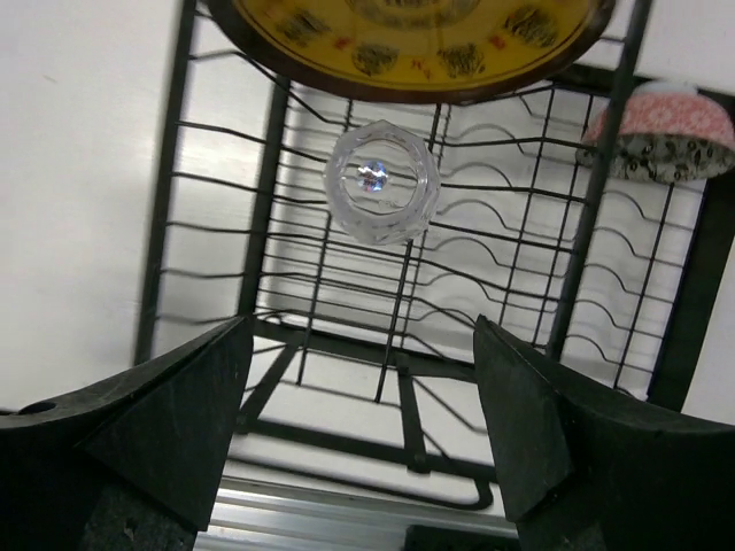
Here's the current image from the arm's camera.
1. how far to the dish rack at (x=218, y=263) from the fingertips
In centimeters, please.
35.8 centimeters
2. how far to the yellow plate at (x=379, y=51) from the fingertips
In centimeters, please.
14.6 centimeters
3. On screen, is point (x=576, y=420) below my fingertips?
yes
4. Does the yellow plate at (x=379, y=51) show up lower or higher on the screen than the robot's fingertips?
higher
